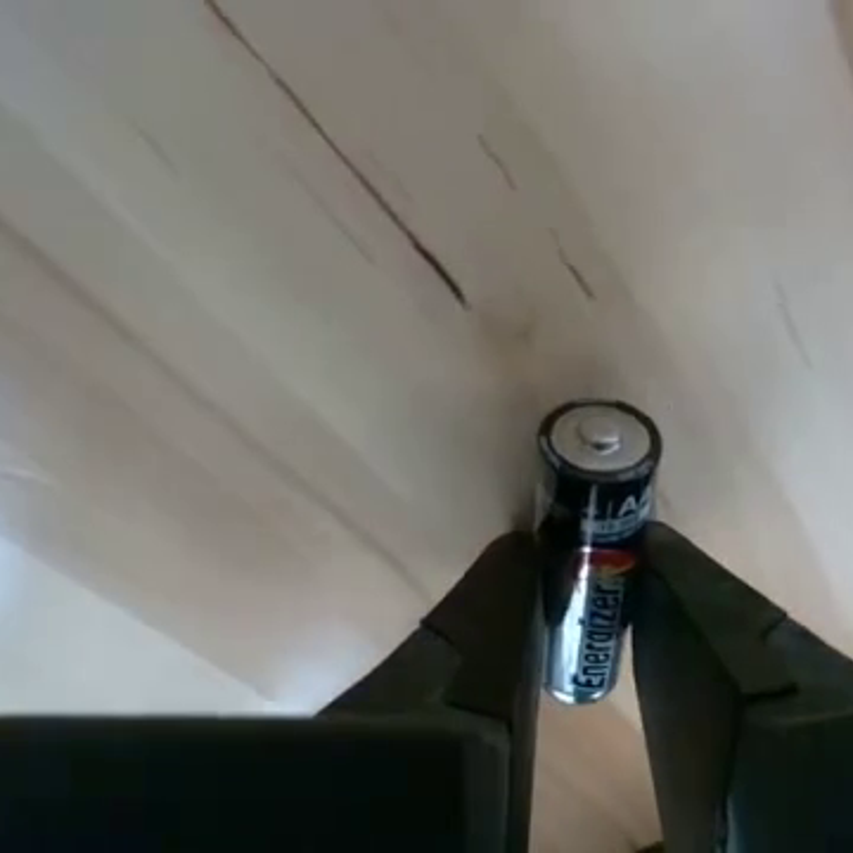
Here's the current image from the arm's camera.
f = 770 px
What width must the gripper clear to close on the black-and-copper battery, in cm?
Approx. 1.2 cm.

